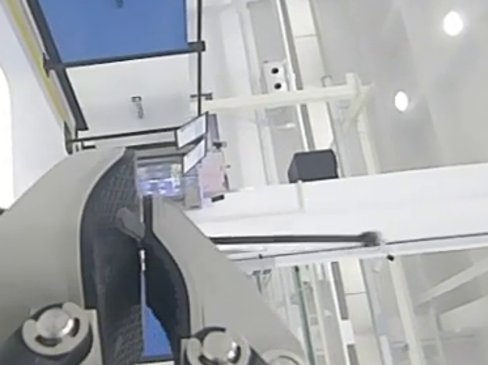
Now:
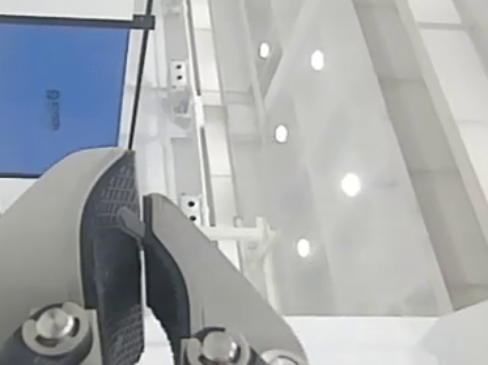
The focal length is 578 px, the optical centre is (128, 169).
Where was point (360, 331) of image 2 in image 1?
[467, 177]
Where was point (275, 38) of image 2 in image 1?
out of view
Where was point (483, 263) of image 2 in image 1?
out of view
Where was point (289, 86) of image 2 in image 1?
out of view
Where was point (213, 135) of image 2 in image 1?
out of view
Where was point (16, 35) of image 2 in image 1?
out of view
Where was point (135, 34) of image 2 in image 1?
out of view
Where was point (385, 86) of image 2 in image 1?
out of view
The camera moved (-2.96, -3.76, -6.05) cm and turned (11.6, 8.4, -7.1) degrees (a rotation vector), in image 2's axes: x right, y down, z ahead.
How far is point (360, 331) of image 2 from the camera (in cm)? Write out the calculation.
In image 1: (467, 177)
Lens distortion: small
Without the rotation = (467, 177) rotated by (-11.6, -8.4, 7.1) degrees = (359, 327)
Disparity in y = 327 - 331 = -4 px, too small to triangulate
Depth by eye ~ 297.0 cm
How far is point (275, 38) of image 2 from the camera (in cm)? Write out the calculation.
In image 1: out of view, so can't triangulate
Depth by eye ~ 508.6 cm
